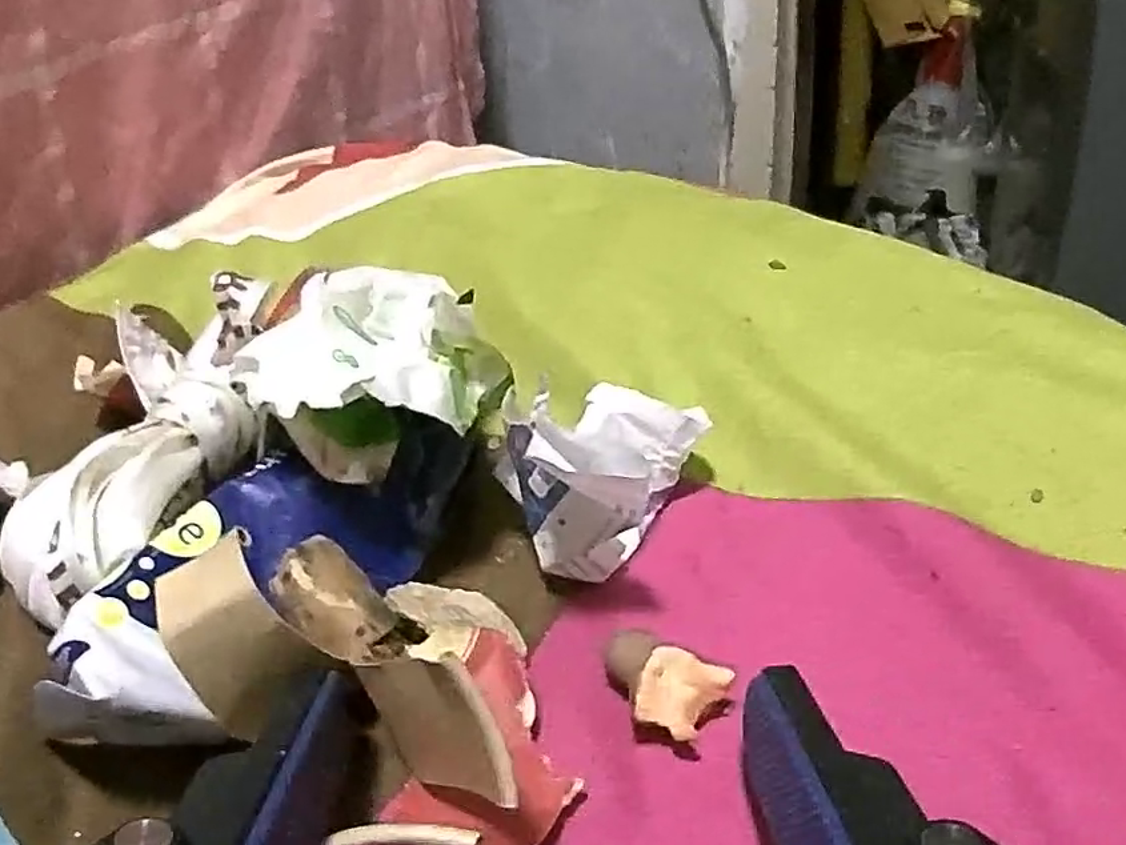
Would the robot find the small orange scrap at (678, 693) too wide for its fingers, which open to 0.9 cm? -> yes
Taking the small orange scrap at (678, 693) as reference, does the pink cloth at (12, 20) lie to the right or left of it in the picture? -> left
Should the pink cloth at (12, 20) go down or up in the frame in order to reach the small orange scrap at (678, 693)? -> down
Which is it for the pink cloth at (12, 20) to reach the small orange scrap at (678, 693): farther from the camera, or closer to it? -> closer
